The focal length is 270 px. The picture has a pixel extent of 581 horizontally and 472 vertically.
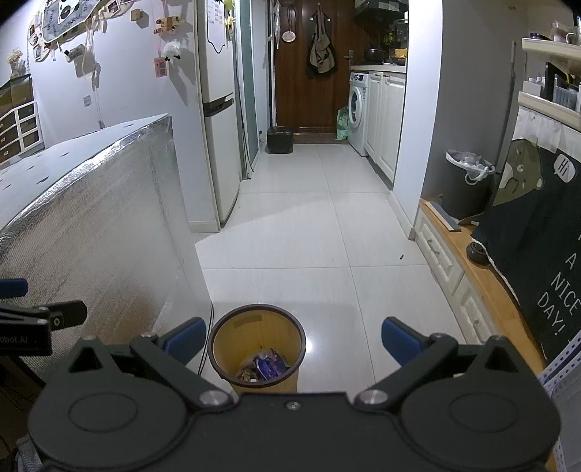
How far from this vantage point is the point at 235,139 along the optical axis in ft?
5.66

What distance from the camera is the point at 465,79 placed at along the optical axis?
0.86m

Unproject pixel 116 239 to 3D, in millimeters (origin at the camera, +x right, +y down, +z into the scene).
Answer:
(-314, 1, 421)

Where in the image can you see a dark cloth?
(538,232)

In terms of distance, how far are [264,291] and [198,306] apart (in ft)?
1.13

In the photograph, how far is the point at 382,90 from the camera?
1.74 m

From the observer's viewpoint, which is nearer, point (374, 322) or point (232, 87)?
point (374, 322)

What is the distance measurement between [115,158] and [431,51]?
4.257 feet

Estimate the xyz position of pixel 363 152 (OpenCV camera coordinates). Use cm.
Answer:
(69.2, -80.3, 244.7)

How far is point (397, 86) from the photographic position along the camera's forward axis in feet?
4.79

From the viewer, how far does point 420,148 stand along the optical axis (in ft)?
3.98

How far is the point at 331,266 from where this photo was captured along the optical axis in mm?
1232

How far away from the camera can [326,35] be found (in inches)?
96.93

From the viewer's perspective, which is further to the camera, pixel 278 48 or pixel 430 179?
pixel 278 48

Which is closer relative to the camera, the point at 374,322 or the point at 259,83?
the point at 374,322

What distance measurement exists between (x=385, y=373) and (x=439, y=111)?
1.10 metres

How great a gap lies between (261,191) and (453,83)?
1.41 meters

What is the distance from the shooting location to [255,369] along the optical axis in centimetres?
70.8
